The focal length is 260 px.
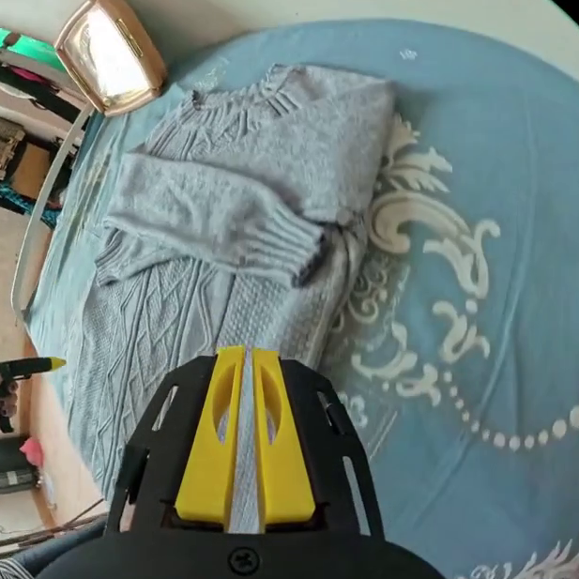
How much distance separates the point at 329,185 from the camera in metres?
0.303

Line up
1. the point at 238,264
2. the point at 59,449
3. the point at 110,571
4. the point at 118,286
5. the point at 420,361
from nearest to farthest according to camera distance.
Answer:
the point at 110,571 → the point at 420,361 → the point at 238,264 → the point at 118,286 → the point at 59,449

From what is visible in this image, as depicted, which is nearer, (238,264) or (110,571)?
(110,571)

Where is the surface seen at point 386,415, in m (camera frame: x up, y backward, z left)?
(-0.121, -0.241, -0.104)

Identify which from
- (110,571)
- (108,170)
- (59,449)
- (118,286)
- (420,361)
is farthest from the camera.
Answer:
(59,449)

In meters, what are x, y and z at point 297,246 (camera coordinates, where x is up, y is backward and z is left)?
(0.051, -0.314, -0.009)

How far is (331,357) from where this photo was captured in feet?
0.922

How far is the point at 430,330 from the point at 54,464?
12.511ft

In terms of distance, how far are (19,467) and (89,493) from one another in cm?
219.0

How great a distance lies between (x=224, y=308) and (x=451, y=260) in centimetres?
27.6

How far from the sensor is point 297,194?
0.328m

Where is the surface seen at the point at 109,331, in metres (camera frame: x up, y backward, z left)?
(-0.070, -0.452, 0.367)

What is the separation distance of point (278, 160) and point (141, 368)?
392 millimetres

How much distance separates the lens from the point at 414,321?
25.6 centimetres

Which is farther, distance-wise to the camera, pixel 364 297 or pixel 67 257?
pixel 67 257

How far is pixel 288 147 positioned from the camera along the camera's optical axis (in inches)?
13.72

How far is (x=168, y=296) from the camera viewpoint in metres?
0.394

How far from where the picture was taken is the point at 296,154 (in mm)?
339

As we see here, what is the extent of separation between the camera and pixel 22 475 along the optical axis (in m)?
1.800

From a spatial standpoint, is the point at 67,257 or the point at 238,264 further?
the point at 67,257

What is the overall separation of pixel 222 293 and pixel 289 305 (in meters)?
0.108

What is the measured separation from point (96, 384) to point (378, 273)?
1.876 ft

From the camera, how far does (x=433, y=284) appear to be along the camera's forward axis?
0.839ft
